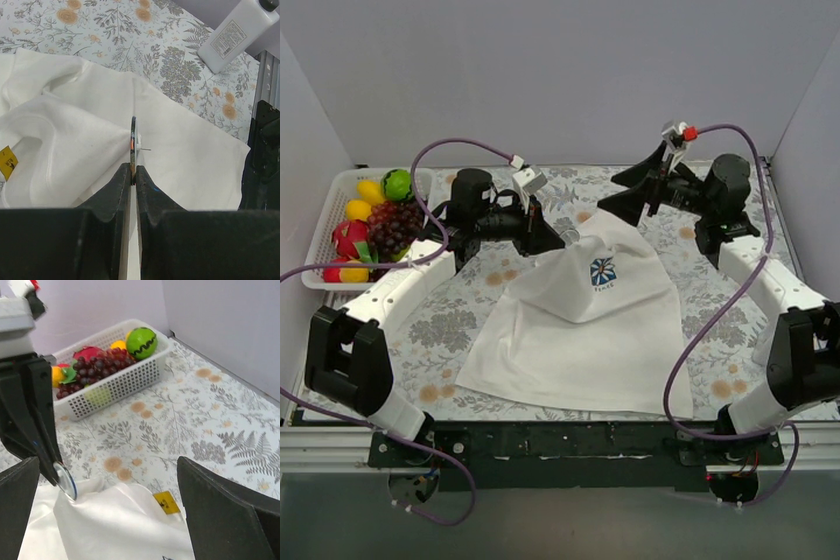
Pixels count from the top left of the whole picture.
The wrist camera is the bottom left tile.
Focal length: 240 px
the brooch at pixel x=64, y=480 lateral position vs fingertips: 43 millimetres left
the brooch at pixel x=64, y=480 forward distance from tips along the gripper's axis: 38 millimetres
